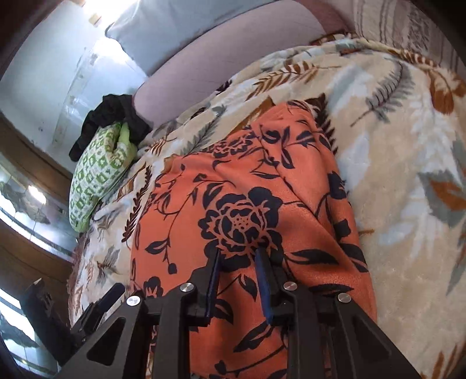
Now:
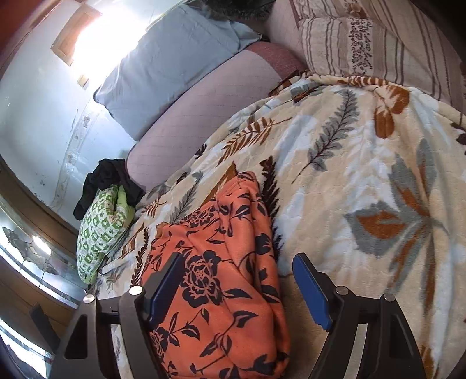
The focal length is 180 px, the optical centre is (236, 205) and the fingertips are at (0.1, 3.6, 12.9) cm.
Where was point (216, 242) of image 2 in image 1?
[266, 176]
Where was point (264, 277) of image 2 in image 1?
[347, 233]
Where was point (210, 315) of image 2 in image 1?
[257, 286]
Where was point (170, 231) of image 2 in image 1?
[184, 163]
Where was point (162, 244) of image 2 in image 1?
[171, 181]
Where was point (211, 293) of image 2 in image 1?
[260, 252]
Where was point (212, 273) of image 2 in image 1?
[265, 222]
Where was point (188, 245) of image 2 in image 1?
[216, 179]
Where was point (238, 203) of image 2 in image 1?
[297, 128]
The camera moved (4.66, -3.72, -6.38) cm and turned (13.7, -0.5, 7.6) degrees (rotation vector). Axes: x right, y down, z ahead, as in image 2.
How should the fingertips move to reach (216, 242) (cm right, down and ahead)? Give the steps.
Match in image 1: (266, 176)
Lens distortion: small
With the camera's turn undone = (266, 176) rotated by (-13.7, 0.5, -7.6) degrees = (266, 215)
Disparity in x = 266 − 216 = 50 px
Pixels from centre = 266 − 236 = 30 px
Depth = (focal length × move right − pixels from centre × move ahead) ÷ disparity = (180 × 4.66 − 30 × (-6.38)) ÷ 50 = (838.8 − (-191.4)) ÷ 50 = 1030.2 ÷ 50 = 20.6 cm
Right of the camera = (x − centre x) × depth ÷ focal length = (216 − 236) × 20.6 ÷ 180 = -2.3 cm
Down from the camera = (y − centre y) × depth ÷ focal length = (242 − 205) × 20.6 ÷ 180 = 4.2 cm
Offset = (right, down, depth) − fingertips = (-2.3, 4.2, 20.6) − (0.1, 3.6, 12.9) = (-2.4, 0.6, 7.7) cm
Between the fingers? no
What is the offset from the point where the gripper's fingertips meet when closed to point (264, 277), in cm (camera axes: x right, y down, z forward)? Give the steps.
Match in image 1: (347, 233)
Lens distortion: too large to triangulate
Depth ≈ 15.3 cm
Right of the camera ≈ 2.6 cm
Down from the camera ≈ 6.6 cm
Offset = (right, down, depth) − fingertips = (2.6, 6.6, 15.3) − (0.1, 3.6, 12.9) = (2.5, 3.0, 2.4) cm
Between the fingers? no
